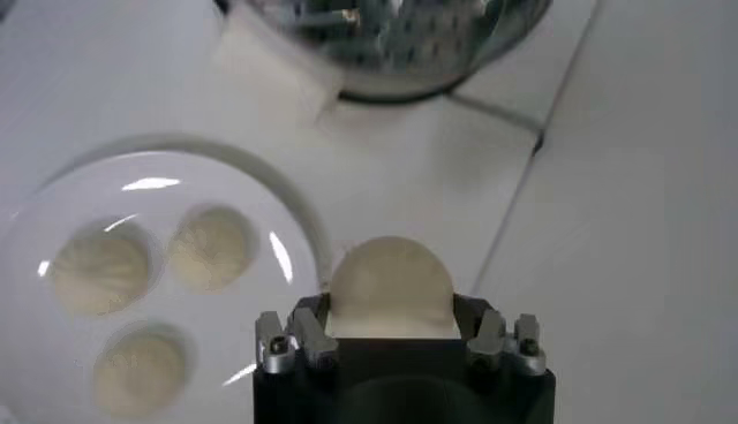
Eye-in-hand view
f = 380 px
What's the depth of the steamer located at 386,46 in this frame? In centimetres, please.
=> 37.0
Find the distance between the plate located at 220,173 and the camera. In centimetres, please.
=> 45.4
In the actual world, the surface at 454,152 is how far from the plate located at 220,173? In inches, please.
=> 12.9
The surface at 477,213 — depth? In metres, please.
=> 0.579
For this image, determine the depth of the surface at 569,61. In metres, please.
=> 0.633
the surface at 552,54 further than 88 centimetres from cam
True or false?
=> False.
